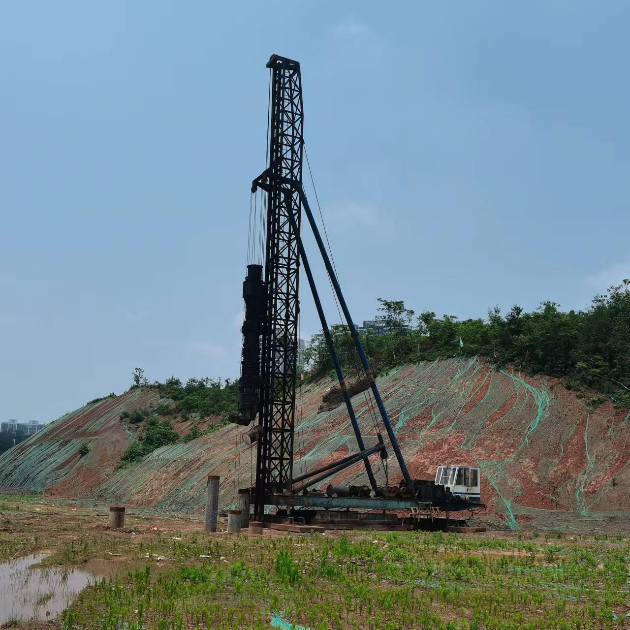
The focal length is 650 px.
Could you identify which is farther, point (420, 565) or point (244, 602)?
point (420, 565)

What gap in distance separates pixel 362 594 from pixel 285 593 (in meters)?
1.29

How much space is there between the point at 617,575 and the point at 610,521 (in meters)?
16.3

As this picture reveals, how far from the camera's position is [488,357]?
45.8 meters

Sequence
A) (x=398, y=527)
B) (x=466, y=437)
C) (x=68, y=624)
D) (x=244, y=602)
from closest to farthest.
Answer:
(x=68, y=624), (x=244, y=602), (x=398, y=527), (x=466, y=437)

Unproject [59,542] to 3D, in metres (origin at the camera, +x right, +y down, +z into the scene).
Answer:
(-6.24, 5.57, 15.90)

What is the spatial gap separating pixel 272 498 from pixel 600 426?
67.8 feet

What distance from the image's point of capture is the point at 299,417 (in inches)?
2055

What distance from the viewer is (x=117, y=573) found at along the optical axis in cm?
1181

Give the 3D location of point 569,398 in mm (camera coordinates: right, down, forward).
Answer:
(15242, 5002, 38969)

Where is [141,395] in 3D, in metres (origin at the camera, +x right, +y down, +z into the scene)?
(-21.04, 9.82, 78.81)

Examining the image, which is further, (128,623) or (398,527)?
(398,527)

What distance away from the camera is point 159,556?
1377cm

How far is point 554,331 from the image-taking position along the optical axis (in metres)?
43.6

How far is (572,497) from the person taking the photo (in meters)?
31.3

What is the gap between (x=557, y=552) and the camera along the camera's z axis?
17.8 metres

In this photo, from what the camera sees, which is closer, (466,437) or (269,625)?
(269,625)

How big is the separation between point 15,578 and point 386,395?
1433 inches

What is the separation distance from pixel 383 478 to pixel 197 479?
44.6 ft

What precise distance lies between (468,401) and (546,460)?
7.67 meters

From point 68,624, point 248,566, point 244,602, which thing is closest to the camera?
point 68,624

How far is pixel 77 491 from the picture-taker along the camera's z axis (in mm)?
55000

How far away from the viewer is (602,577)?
534 inches
